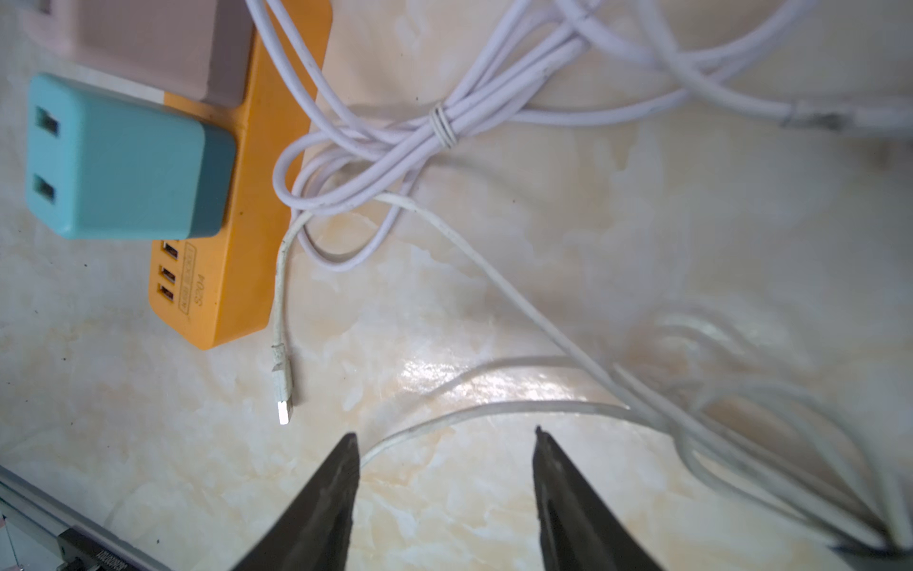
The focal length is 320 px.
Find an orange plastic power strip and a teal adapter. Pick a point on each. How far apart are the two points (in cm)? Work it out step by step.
Orange plastic power strip: at (210, 276), depth ≈ 13.9 cm
Teal adapter: at (128, 169), depth ≈ 9.5 cm
Gap in the image plane ≈ 3.1 cm
Depth gap = 13.9 − 9.5 = 4.4 cm
Distance = √(gap in the image plane² + depth gap²) = √(3.1² + 4.4²) = 5.4 cm
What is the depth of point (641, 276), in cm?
10.6
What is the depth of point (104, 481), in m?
0.300
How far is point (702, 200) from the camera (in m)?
0.097
